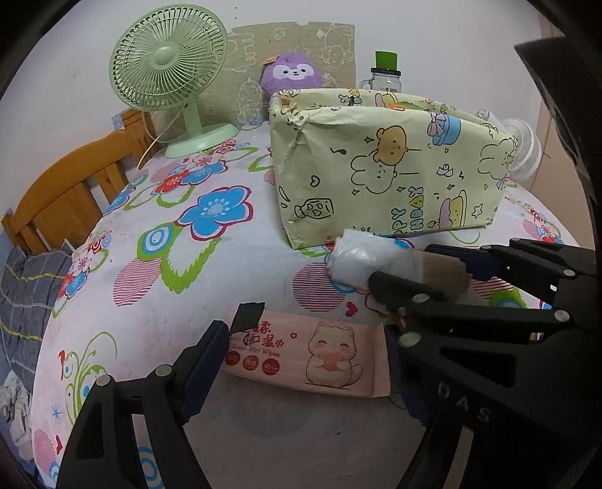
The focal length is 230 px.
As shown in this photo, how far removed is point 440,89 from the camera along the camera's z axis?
495mm

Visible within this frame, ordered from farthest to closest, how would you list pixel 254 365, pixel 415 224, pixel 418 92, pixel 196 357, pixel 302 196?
pixel 418 92
pixel 415 224
pixel 302 196
pixel 254 365
pixel 196 357

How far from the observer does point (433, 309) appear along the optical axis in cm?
7.7

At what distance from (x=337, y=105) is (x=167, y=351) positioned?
10.78 inches

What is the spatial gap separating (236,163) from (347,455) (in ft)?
1.13

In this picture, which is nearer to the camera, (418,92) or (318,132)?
(318,132)

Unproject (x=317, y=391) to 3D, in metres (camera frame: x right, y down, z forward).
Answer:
(0.007, 0.060, 0.097)

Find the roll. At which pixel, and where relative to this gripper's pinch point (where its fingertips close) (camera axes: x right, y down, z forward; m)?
[361,260], offset (0.034, -0.037, 0.002)

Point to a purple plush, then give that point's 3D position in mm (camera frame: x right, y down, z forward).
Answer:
[292, 72], at (-24, -415, 376)

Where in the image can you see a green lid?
(386, 60)

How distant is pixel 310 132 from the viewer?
98 millimetres

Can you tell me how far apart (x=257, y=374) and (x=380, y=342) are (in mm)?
63

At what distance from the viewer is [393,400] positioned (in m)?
0.09

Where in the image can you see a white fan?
[523,151]

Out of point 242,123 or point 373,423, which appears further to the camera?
point 242,123

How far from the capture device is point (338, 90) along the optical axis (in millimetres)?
199

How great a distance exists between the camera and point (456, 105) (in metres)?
0.54

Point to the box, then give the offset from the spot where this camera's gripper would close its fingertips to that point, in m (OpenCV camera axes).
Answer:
(376, 181), offset (0.044, -0.083, -0.004)

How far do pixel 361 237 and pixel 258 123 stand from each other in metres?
0.50

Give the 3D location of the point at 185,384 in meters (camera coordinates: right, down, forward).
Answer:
(-0.041, 0.042, 0.065)

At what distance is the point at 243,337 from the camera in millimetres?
116

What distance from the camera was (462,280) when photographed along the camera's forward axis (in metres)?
0.12

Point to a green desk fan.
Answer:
(169, 60)
